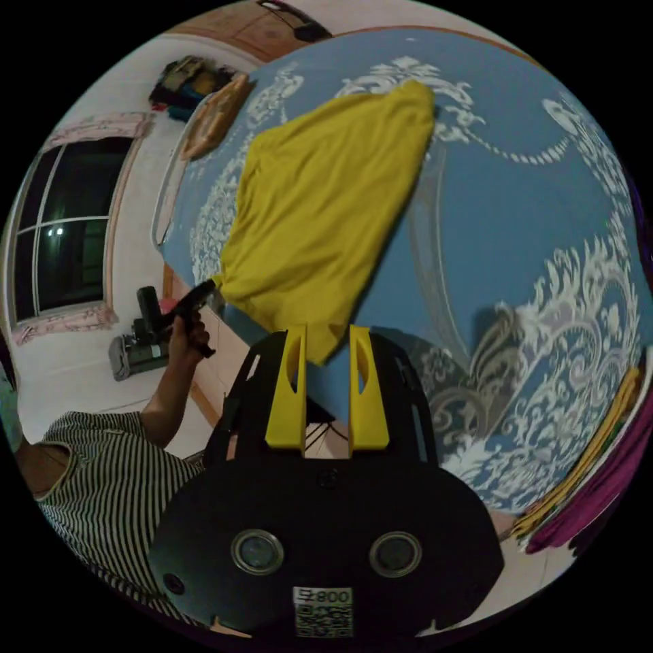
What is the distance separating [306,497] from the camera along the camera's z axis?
4.0cm

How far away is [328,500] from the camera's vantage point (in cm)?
4.0

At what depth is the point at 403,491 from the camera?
4.1cm

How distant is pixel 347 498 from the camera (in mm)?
40

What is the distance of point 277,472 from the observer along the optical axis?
0.150 ft

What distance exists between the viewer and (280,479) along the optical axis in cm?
4.4

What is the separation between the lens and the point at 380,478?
4.5 centimetres
